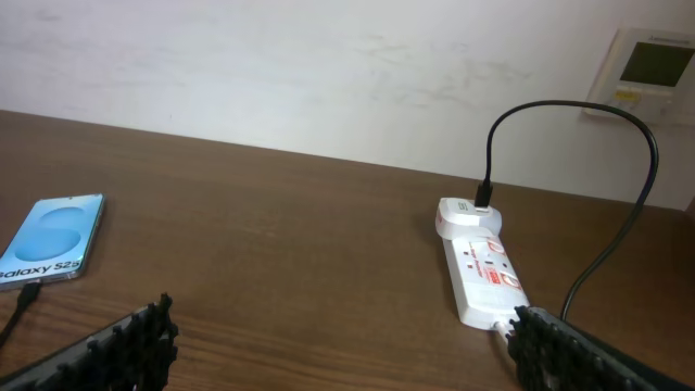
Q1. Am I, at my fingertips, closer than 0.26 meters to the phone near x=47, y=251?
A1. no

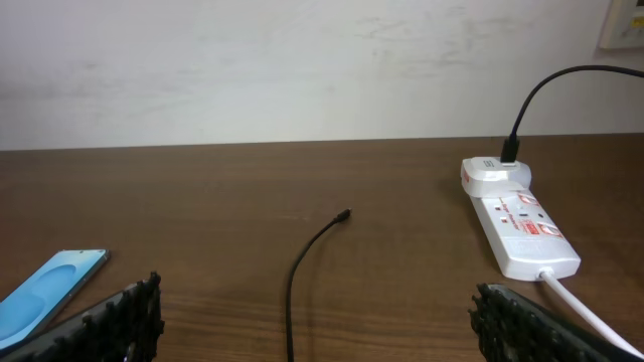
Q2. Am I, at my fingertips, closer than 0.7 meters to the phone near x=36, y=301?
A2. yes

